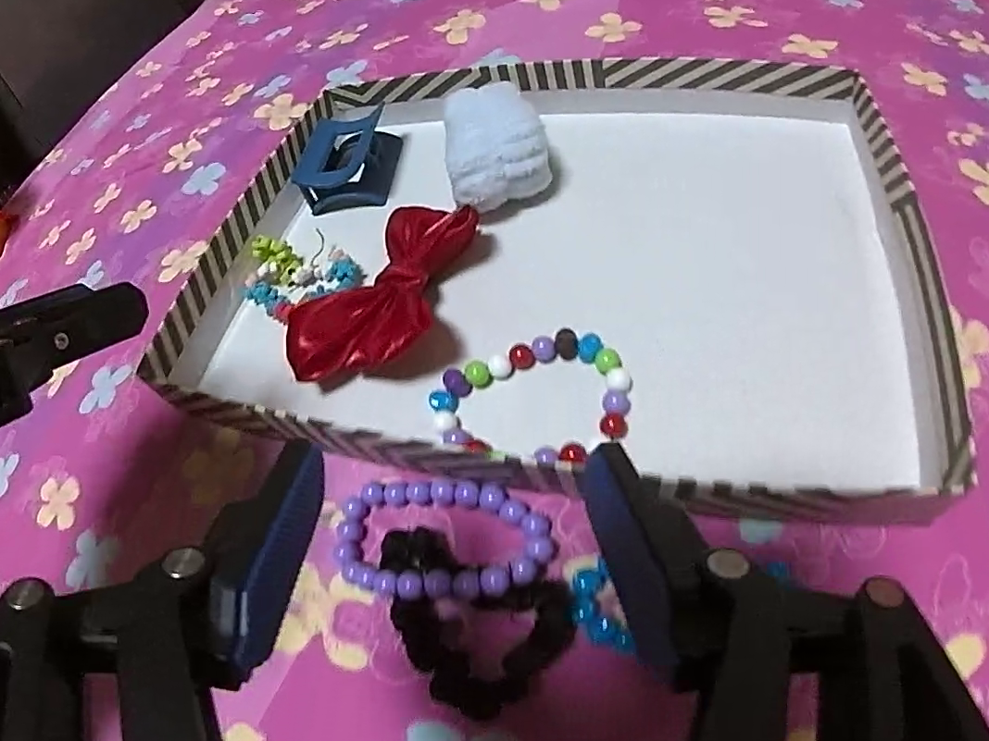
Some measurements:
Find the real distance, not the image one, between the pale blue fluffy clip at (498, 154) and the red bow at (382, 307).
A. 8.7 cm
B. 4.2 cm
A
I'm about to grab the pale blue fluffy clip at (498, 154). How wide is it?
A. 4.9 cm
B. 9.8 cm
A
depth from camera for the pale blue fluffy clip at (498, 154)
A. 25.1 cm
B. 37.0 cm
A
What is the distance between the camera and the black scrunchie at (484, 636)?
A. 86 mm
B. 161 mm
B
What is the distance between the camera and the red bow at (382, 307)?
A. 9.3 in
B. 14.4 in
A
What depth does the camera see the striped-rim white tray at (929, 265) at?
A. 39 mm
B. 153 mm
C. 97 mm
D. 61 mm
B
